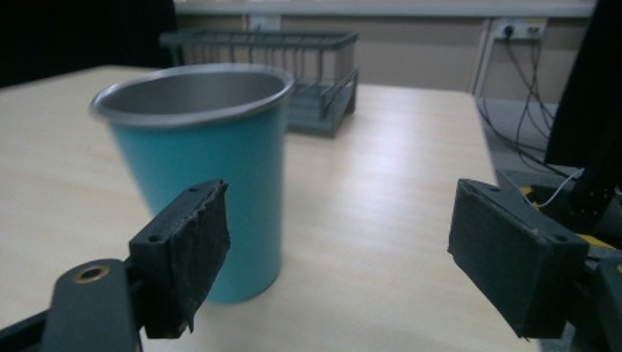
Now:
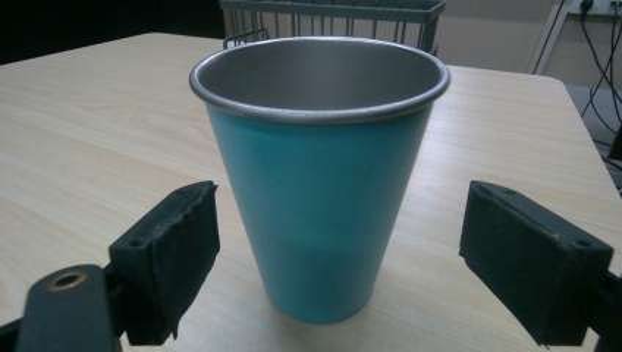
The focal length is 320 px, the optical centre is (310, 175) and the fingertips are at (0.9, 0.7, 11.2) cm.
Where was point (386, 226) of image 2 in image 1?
[277, 214]
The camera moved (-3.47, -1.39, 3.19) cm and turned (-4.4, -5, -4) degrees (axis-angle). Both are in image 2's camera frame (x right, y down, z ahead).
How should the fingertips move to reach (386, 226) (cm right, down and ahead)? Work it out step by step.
Match in image 1: (277, 214)
Lens distortion: small
Corrected for the turn = (277, 214) rotated by (4.4, 5, 4) degrees = (303, 188)
Shift in x = 303 - 386 = -83 px
Pixels from centre = 303 - 310 = -7 px
Depth = (focal length × move right - pixels from centre × move ahead) / shift = (320 × (-3.47) - (-7) × 3.19) / (-83) = (-1110.4 - (-22.33)) / (-83) = -1088.07 / (-83) = 13.1 cm
Right of the camera = (x - centre x) × depth / focal length = (386 - 310) × 13.1 / 320 = 3.1 cm
Down from the camera = (y - centre y) × depth / focal length = (226 - 175) × 13.1 / 320 = 2.1 cm
From the fingertips = (right, down, depth) - fingertips = (3.1, 2.1, 13.1) - (0.9, 0.7, 11.2) = (2.2, 1.4, 1.9) cm
Between the fingers? no
